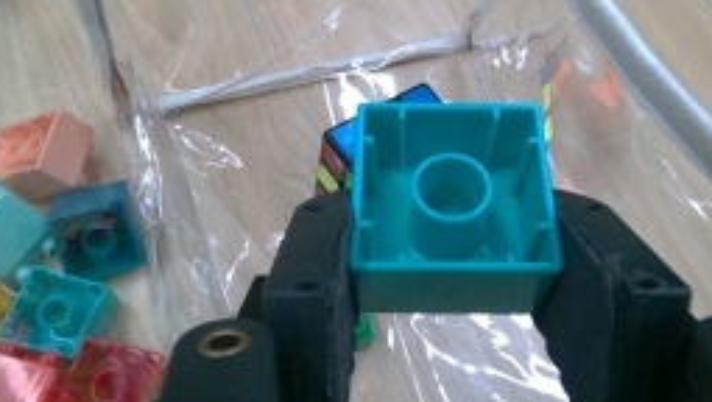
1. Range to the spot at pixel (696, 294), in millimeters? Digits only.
305
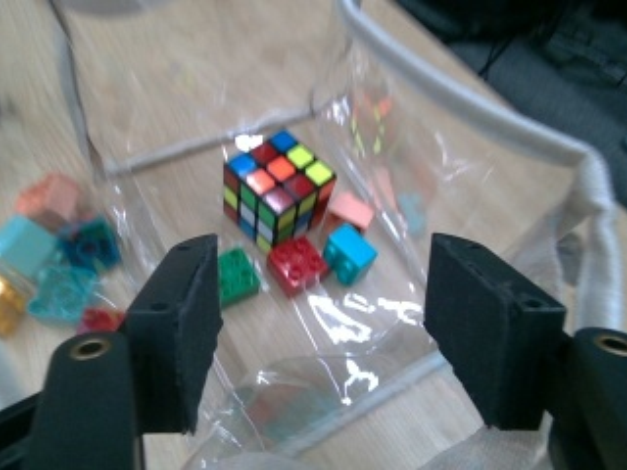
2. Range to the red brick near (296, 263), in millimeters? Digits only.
294
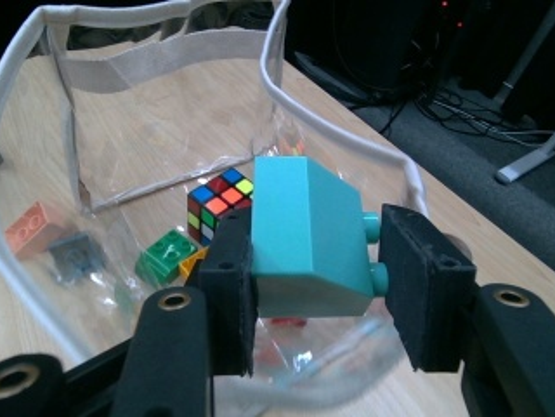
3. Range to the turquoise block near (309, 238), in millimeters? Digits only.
84
